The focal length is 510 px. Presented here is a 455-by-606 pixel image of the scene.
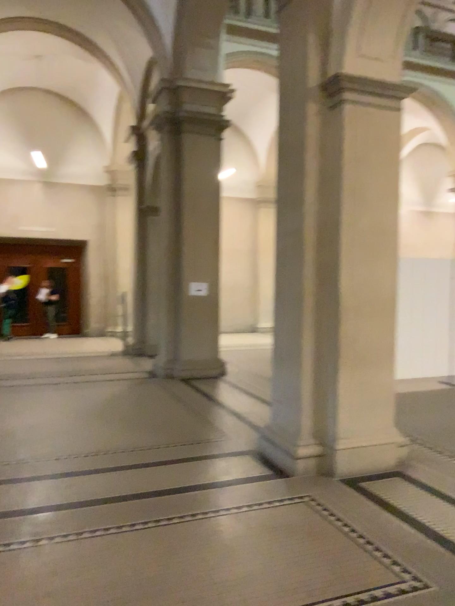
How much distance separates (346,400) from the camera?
4.12 meters

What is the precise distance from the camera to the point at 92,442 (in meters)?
4.76

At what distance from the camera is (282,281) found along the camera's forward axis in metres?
4.27

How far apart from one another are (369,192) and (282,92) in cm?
111

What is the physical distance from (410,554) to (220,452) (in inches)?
78.9

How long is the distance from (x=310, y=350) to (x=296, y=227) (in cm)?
102

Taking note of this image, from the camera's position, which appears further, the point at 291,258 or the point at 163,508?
the point at 291,258

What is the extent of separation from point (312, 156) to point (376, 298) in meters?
1.28

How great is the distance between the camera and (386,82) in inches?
161

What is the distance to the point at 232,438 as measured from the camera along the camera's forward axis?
492 centimetres

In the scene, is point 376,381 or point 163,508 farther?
point 376,381

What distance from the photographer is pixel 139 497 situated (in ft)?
11.8

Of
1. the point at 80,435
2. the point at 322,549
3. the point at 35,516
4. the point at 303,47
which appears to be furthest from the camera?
the point at 80,435

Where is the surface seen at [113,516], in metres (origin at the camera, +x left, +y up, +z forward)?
(0.75, -1.40, 3.31)

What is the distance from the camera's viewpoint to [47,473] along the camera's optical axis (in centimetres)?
402

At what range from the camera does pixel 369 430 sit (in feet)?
13.9

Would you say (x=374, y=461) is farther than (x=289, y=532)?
Yes

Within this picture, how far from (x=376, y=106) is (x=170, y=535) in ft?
11.5

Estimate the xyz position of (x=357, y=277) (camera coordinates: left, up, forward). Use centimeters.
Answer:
(-105, 20, 412)

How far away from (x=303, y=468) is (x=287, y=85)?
3.14 m

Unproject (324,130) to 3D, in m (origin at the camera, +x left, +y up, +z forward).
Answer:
(-0.77, 1.37, 4.07)

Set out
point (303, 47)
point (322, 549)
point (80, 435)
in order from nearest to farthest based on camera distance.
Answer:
point (322, 549), point (303, 47), point (80, 435)

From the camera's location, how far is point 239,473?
4.05 meters
